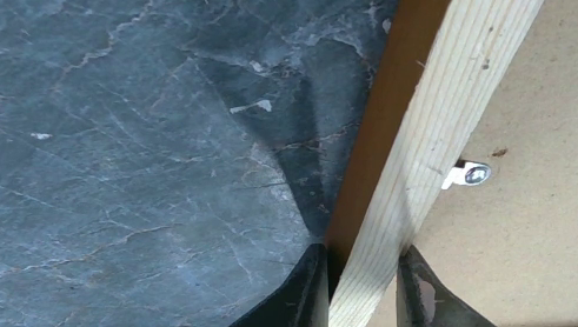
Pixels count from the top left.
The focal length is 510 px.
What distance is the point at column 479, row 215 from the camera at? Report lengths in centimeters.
14.3 cm
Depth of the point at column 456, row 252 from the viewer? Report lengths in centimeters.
15.8 cm
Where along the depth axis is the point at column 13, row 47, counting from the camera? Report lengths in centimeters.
10.0 cm
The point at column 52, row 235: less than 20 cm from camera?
yep
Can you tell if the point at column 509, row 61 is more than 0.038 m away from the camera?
yep
